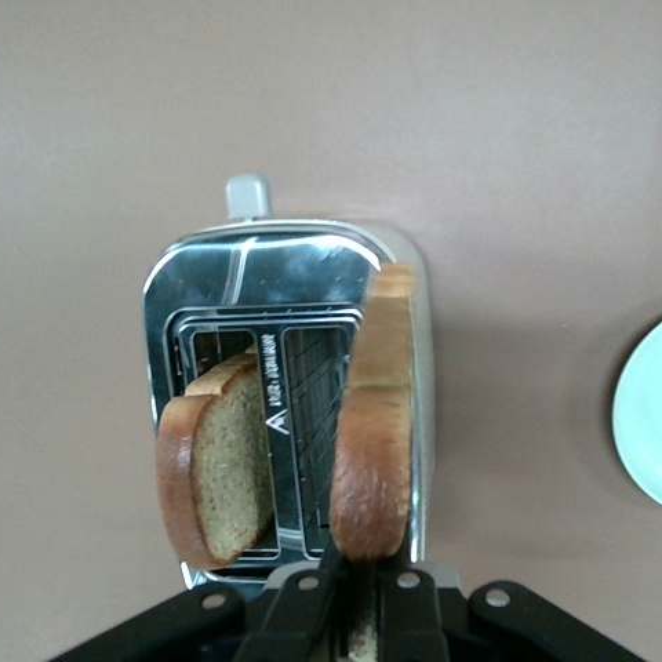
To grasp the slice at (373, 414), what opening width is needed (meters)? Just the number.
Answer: 0.018
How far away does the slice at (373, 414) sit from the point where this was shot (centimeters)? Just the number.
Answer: 12.6
